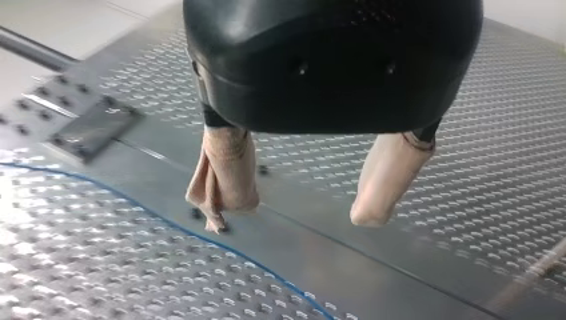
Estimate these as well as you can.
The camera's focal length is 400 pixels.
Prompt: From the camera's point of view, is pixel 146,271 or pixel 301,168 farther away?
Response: Looks like pixel 301,168.

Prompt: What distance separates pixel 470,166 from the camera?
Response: The camera is 531 millimetres from pixel 470,166.

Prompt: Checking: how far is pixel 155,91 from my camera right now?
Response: 519 millimetres from the camera.

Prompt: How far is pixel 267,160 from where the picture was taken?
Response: It's 471 millimetres away.

